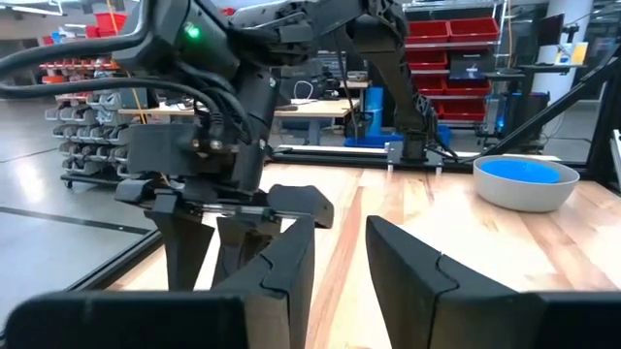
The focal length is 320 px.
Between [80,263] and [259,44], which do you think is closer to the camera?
[259,44]

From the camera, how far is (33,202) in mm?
3208

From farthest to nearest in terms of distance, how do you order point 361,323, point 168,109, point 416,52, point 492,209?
point 416,52
point 168,109
point 492,209
point 361,323

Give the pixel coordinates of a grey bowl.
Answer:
(525, 179)

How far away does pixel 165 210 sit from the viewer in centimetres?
22.7

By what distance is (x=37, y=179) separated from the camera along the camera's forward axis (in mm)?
3829

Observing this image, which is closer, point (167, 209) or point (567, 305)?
point (567, 305)

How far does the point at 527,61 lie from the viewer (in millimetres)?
3810

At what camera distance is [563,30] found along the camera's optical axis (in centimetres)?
355.9

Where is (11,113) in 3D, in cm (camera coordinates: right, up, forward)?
(-471.6, 100.1, 486.1)

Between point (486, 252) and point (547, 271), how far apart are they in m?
0.071

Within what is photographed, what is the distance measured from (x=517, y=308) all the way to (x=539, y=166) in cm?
69.9

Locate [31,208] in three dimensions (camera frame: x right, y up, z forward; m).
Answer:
(-2.771, -0.304, 3.058)

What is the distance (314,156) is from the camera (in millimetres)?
856

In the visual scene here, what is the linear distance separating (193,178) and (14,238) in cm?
332.3

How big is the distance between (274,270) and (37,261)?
9.741 feet

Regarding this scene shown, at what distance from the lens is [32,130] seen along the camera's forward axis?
4.892 metres

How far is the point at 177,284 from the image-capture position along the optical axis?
24.0cm
